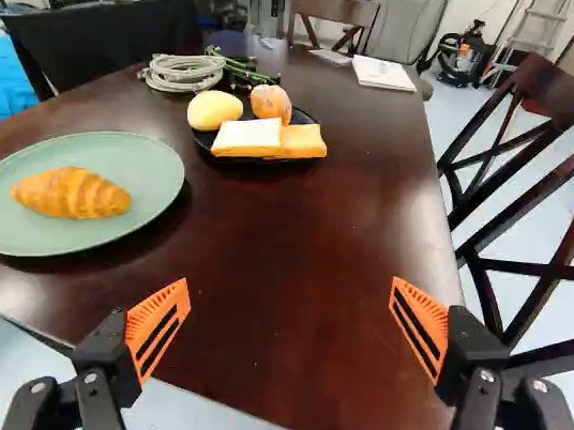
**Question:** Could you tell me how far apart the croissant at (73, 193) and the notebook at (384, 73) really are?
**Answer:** I'd say 91.3 cm.

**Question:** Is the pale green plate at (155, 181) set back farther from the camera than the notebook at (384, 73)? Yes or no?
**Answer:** No

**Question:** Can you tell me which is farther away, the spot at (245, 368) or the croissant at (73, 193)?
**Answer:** Looks like the croissant at (73, 193).

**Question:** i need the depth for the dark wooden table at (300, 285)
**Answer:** 27.7 cm, roughly.

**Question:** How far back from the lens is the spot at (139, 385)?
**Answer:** It's 11.6 cm away.

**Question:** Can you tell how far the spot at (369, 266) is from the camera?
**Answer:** The depth is 30.6 cm.

